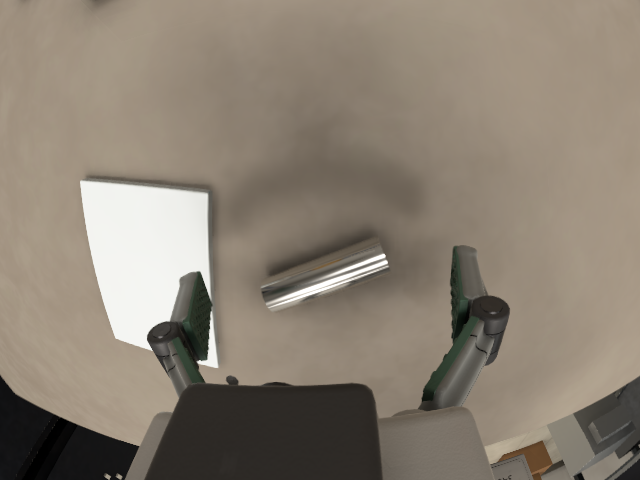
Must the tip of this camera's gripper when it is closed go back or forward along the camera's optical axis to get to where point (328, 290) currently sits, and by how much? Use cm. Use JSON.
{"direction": "forward", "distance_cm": 4.2}

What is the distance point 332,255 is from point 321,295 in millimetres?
29

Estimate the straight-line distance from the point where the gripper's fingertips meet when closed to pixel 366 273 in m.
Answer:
0.044

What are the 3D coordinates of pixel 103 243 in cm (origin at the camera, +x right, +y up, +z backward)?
(-19.2, -0.3, -21.2)

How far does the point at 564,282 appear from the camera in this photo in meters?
0.221

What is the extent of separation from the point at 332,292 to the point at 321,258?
0.025m

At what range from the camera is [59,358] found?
1.043ft

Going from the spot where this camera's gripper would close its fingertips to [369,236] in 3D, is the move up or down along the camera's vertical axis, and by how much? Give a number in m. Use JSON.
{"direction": "up", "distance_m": 0.024}

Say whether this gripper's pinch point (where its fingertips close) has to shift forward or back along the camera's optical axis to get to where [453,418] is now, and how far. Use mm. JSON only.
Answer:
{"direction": "back", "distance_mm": 109}

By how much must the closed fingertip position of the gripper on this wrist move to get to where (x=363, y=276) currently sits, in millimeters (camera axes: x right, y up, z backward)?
(26, -3, -36)

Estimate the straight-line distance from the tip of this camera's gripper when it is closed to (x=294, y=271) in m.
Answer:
0.053

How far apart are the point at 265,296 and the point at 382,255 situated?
0.284 feet

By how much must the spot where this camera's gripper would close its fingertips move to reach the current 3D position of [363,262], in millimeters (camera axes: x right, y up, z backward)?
(26, 6, -32)

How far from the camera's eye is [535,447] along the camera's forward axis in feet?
6.162

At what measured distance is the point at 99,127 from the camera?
0.590 ft

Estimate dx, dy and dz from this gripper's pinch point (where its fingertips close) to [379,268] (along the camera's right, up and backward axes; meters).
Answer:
(0.036, 0.002, -0.032)

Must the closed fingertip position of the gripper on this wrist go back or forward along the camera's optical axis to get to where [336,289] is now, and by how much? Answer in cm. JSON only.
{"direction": "forward", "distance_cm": 4.2}

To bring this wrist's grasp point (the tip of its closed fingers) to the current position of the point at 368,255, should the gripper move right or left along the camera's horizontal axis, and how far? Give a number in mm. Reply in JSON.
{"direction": "right", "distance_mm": 29}

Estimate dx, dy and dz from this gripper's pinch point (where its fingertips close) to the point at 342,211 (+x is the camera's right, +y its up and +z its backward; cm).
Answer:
(1.3, 4.1, -4.6)

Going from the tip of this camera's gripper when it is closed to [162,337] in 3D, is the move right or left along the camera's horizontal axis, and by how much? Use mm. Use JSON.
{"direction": "left", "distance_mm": 67}
